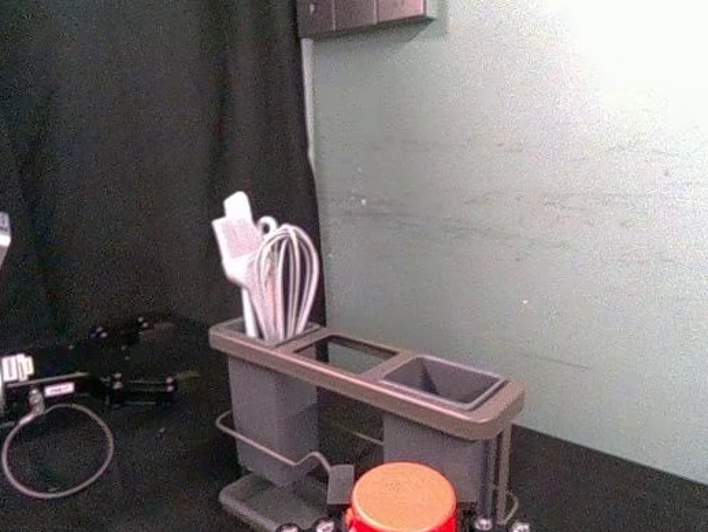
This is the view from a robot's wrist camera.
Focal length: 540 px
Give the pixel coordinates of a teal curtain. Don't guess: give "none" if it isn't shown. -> none
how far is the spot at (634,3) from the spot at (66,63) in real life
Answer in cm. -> 78.6 centimetres
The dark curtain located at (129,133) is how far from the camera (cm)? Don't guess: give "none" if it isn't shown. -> 87.7 centimetres
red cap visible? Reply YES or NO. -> YES
